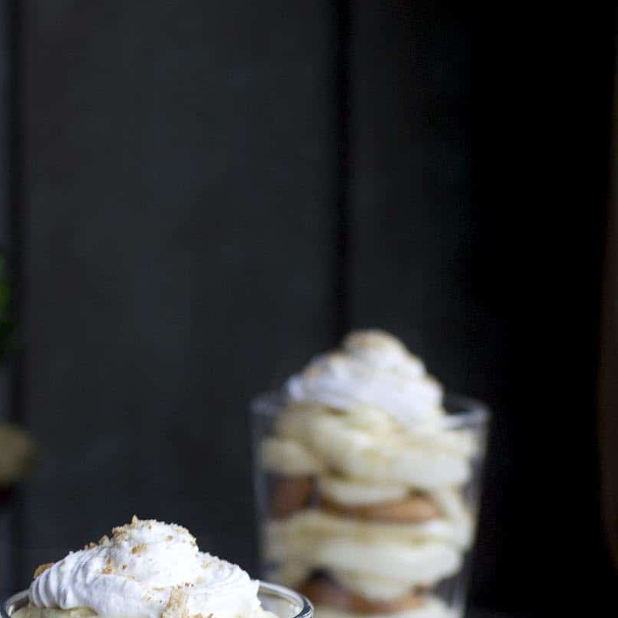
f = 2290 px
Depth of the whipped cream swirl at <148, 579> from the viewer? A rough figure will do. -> About 58 cm.
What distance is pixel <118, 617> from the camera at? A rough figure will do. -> About 58 cm.
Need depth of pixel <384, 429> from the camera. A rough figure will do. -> About 83 cm.
